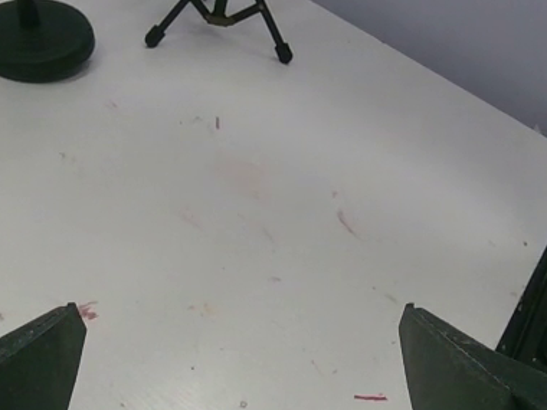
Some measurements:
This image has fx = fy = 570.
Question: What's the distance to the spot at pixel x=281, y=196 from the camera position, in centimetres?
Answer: 48.9 cm

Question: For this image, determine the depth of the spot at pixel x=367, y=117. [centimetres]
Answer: 62.1 cm

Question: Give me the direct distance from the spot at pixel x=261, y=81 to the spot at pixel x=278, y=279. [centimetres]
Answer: 27.1 cm

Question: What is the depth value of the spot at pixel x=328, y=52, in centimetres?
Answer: 70.3 cm

